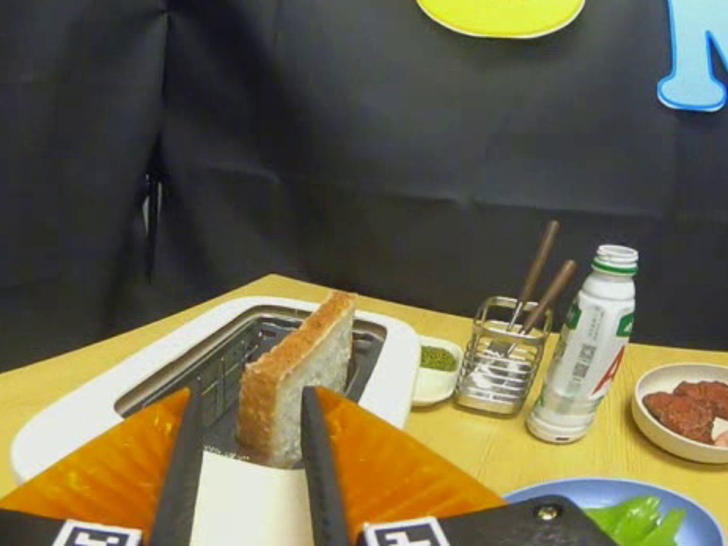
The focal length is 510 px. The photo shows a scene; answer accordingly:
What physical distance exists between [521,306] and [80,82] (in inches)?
28.55

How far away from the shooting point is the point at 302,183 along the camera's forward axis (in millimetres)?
807

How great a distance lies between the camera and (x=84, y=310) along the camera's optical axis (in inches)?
31.46

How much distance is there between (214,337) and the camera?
0.266 meters

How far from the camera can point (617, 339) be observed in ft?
1.277

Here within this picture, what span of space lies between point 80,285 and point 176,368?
67.5 centimetres

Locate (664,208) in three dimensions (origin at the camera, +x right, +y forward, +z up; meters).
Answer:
(0.448, 0.642, 0.078)

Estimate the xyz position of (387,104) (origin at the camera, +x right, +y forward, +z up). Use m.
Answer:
(0.043, 0.729, 0.287)

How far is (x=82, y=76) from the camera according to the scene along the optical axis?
646mm

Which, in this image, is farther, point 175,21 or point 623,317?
point 175,21

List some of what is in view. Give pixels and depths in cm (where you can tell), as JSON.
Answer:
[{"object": "white bottle", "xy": [584, 345], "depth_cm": 39.9}, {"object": "blue plate", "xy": [708, 526]}, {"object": "white toaster", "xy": [77, 427], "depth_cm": 15.6}]

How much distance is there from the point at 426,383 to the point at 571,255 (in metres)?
0.331

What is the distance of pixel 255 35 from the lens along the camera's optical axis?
753 mm

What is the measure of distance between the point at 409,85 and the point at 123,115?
48.6 cm

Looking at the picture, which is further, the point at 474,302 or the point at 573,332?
the point at 474,302

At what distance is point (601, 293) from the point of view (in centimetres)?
38.9

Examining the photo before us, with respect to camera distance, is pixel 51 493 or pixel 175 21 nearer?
pixel 51 493

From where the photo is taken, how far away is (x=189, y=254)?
917 millimetres
